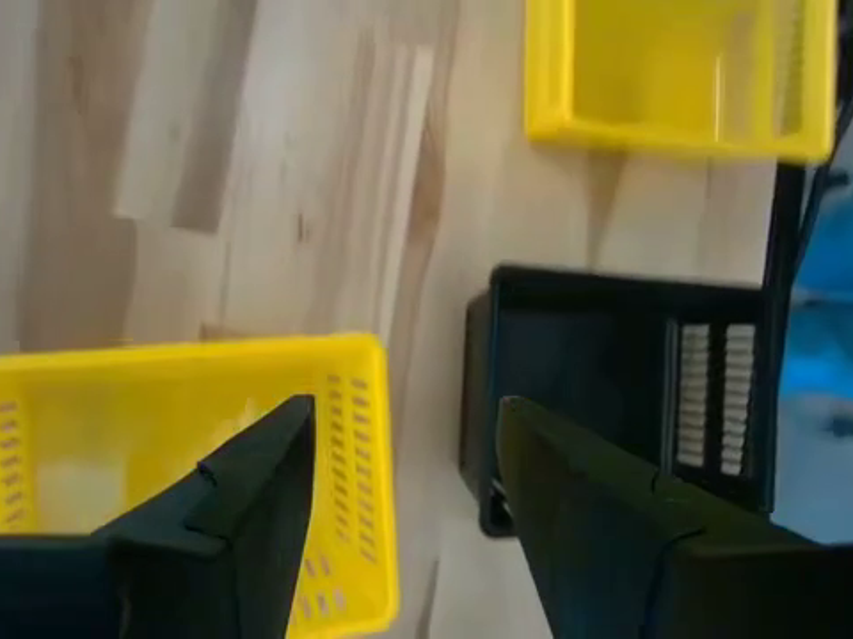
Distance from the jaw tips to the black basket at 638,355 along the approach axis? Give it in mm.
200 mm

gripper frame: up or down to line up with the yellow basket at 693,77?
Up

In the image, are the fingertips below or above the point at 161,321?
Below

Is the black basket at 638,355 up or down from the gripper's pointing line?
Down

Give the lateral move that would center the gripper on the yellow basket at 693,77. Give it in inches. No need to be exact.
Right: 7 in

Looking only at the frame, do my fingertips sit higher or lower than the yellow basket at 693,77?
Lower

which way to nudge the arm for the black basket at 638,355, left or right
Right

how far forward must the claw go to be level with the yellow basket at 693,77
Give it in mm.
262 mm

